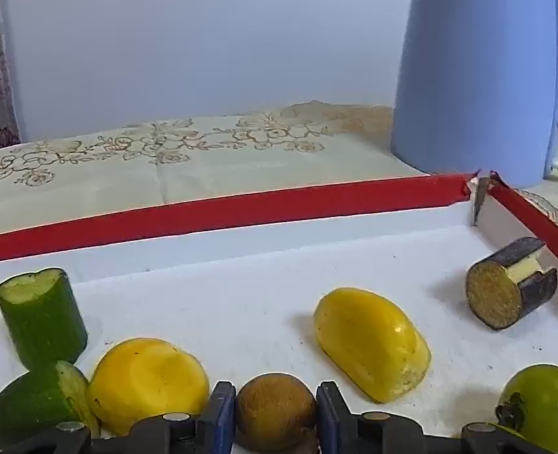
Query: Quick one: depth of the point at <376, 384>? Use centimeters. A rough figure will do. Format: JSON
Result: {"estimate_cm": 17}
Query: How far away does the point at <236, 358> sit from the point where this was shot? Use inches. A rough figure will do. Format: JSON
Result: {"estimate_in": 8}
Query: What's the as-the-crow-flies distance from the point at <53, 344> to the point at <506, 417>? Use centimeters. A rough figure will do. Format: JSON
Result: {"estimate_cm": 18}
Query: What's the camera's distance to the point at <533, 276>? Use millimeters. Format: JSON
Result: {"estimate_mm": 197}
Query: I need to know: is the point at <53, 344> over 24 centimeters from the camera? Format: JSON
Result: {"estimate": false}
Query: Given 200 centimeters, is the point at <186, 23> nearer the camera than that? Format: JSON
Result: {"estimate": true}
